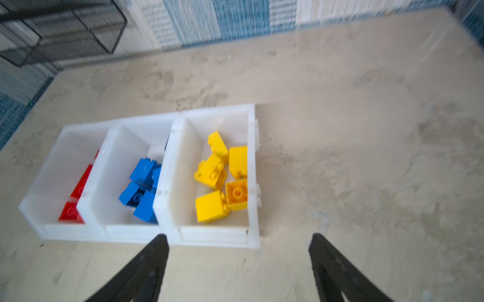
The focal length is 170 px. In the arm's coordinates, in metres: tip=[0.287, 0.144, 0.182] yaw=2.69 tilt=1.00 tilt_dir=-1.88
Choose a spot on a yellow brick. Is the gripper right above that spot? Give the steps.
Yellow brick: at (212, 210)
Going straight down, the gripper lands at: (262, 249)
Gap right in the image ≈ -0.064 m
Gap up in the image ≈ 0.045 m
Image right, in the arm's axes = (cos(yaw), sin(yaw)) = (cos(2.69), sin(2.69)) = (-0.900, 0.436)
Image up, in the arm's axes = (-sin(yaw), cos(yaw)) = (-0.436, -0.900)
Move = gap right × image right + gap up × image up = -0.064 × (-0.900, 0.436) + 0.045 × (-0.436, -0.900) = (0.038, -0.068) m
Target = tip + move = (0.287, 0.144) + (0.038, -0.068) = (0.325, 0.076) m
Length of the move = √(0.038² + (-0.068)²) = 0.078 m
Lined up (within 0.02 m)? 0.078 ≥ 0.02, so no
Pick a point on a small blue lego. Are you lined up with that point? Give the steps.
Small blue lego: at (131, 195)
Going straight down, the gripper lands at: (262, 249)
Gap right in the image ≈ -0.189 m
Gap up in the image ≈ 0.068 m
Image right, in the arm's axes = (cos(yaw), sin(yaw)) = (cos(2.69), sin(2.69)) = (-0.900, 0.436)
Image up, in the arm's axes = (-sin(yaw), cos(yaw)) = (-0.436, -0.900)
Move = gap right × image right + gap up × image up = -0.189 × (-0.900, 0.436) + 0.068 × (-0.436, -0.900) = (0.140, -0.144) m
Target = tip + move = (0.287, 0.144) + (0.140, -0.144) = (0.427, 0.000) m
Length of the move = √(0.140² + (-0.144)²) = 0.201 m
Lined up (within 0.02 m)? 0.201 ≥ 0.02, so no
